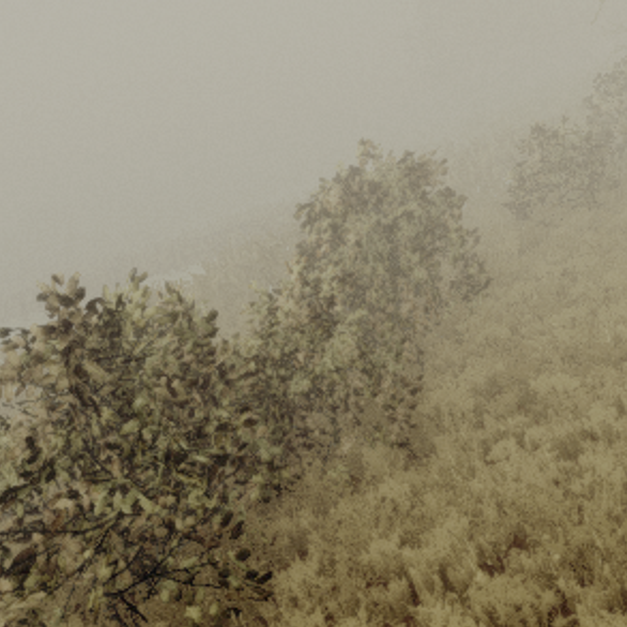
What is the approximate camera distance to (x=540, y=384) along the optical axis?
8472 mm

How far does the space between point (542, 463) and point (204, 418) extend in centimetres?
352

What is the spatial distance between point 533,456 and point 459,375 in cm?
324

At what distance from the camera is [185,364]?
7.71 meters

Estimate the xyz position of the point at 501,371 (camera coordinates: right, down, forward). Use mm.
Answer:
(2511, 708, 9841)

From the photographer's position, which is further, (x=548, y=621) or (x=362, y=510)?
(x=362, y=510)

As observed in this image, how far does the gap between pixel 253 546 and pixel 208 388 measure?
1768 mm

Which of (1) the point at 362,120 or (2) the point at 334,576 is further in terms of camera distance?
(1) the point at 362,120

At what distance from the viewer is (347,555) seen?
22.9 feet

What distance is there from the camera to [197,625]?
634 centimetres

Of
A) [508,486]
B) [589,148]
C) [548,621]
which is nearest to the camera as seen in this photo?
[548,621]

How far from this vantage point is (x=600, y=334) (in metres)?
9.57

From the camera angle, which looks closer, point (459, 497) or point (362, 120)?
point (459, 497)

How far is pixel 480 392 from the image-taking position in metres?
9.83

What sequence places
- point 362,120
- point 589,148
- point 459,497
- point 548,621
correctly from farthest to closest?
point 362,120, point 589,148, point 459,497, point 548,621

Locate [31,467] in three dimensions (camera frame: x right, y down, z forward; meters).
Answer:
(-2.47, 1.30, 5.93)

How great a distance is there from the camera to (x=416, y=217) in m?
12.0

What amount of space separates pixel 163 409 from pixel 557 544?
3.44m
